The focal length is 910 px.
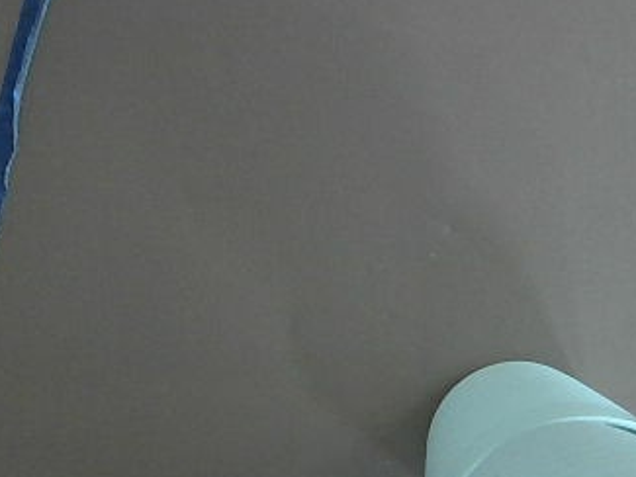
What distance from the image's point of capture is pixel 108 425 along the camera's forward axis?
29.7 centimetres

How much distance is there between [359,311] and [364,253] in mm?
19

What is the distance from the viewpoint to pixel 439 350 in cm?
29.2

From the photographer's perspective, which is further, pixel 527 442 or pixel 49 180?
pixel 49 180

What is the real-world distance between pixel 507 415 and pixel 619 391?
71 millimetres

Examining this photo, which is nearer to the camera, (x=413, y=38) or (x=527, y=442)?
(x=527, y=442)

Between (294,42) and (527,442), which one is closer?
(527,442)

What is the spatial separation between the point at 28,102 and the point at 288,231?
8.8cm

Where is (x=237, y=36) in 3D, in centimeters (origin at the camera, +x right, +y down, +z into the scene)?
(-2.5, -6.2, 27.9)

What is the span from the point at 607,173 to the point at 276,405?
0.129m

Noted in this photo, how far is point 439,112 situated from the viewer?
0.922 feet

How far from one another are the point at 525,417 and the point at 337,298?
0.078 metres

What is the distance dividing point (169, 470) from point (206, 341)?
0.043m

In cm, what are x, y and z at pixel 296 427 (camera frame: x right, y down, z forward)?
(-0.7, 6.0, 29.6)

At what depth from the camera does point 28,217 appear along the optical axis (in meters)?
0.288

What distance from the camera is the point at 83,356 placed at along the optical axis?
0.963 feet

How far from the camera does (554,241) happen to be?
0.286 metres

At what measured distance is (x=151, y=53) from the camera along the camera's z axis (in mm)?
280

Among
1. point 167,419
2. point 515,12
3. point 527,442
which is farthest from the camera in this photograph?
point 167,419

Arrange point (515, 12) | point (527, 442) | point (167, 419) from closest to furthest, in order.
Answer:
1. point (527, 442)
2. point (515, 12)
3. point (167, 419)

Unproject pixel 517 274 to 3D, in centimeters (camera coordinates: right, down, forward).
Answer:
(6.4, 1.2, 28.8)

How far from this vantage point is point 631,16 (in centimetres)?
27.5

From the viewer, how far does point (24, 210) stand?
28.7cm
